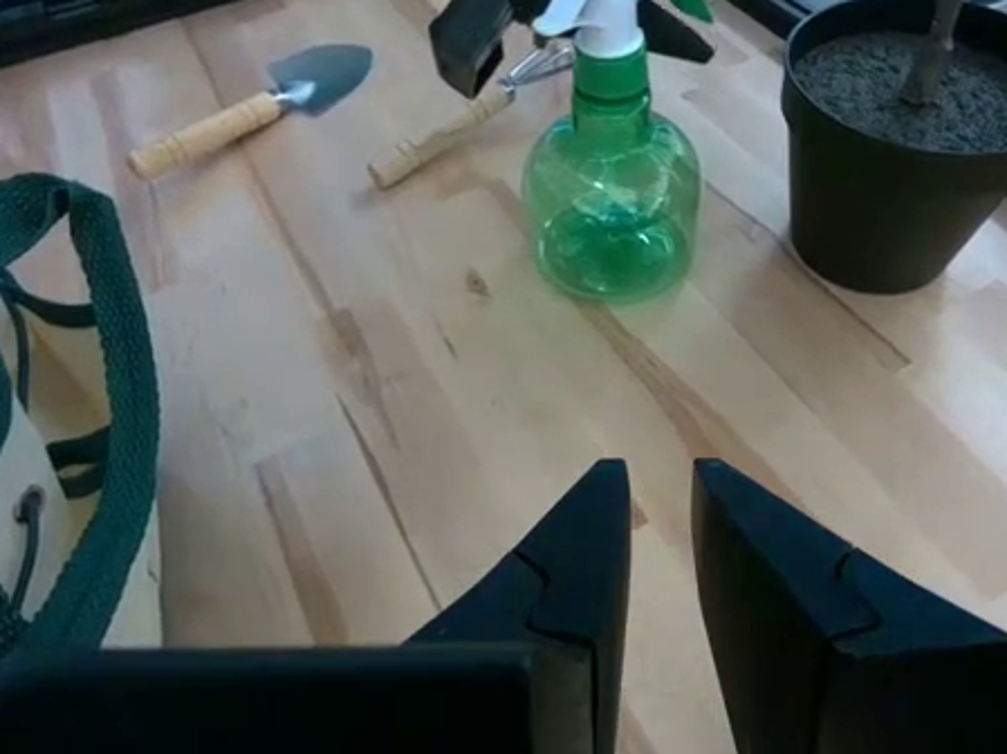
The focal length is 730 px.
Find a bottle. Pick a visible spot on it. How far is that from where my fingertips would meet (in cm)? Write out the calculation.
Where the fingertips would meet: at (674, 493), depth: about 10.9 cm
Bottle: at (611, 171), depth: about 32.2 cm
Forward = object depth - fingertip depth = 32.2 - 10.9 = 21.3 cm
Right of the fingertips: about -0.7 cm
Down from the fingertips: about -10.6 cm
Distance = sqrt(forward^2 + right^2 + down^2) = sqrt(21.3^2 + (-0.7)^2 + (-10.6)^2) = 23.8 cm
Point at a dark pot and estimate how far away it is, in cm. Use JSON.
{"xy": [893, 200], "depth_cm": 29.7}
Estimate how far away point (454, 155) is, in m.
0.433
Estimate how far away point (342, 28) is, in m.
0.525
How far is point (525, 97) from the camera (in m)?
0.465
